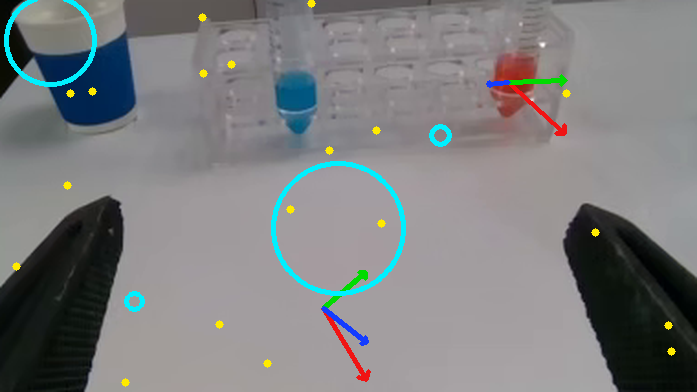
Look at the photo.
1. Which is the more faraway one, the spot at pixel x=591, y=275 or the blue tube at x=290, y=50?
The blue tube at x=290, y=50 is the more distant one.
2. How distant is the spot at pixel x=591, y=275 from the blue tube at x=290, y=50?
~31 centimetres
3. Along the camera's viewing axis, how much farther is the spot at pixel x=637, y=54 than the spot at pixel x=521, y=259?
I'd say 20 centimetres.
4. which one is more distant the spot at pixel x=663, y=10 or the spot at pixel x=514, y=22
Looks like the spot at pixel x=663, y=10.
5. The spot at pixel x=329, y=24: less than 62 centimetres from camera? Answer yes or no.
Yes.
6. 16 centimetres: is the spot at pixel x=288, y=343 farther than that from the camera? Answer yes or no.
Yes.
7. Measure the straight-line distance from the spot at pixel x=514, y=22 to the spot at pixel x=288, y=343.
Straight line: 25 centimetres.
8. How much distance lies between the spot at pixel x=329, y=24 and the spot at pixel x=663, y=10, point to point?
About 36 centimetres, straight-line.
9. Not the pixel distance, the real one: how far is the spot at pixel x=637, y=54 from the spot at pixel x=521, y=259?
Around 29 centimetres, point to point.
